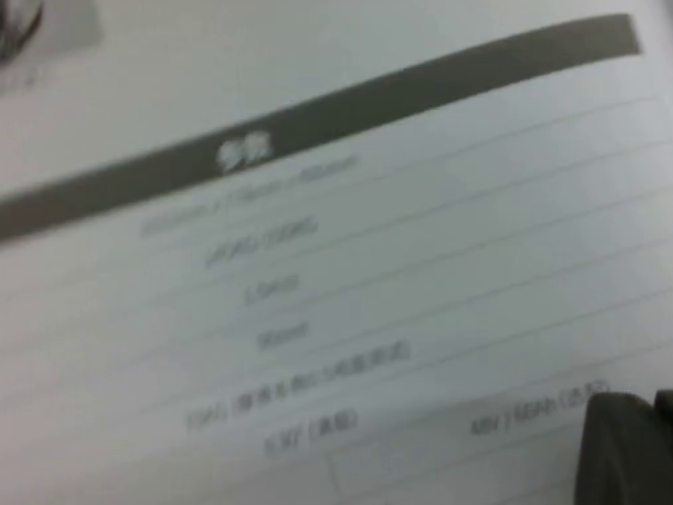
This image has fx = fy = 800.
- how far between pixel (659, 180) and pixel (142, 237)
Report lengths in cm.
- about 9.5 cm
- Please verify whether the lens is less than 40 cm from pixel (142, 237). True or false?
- true
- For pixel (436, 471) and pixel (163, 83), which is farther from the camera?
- pixel (163, 83)
